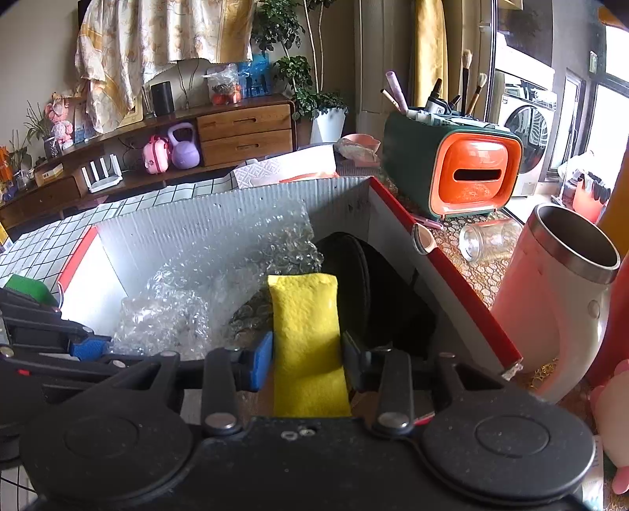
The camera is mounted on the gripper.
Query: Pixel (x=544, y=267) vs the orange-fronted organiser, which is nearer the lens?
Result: pixel (x=544, y=267)
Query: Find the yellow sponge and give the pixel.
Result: (x=304, y=330)
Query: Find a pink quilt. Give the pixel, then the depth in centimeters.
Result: I can't find the pink quilt in this picture.
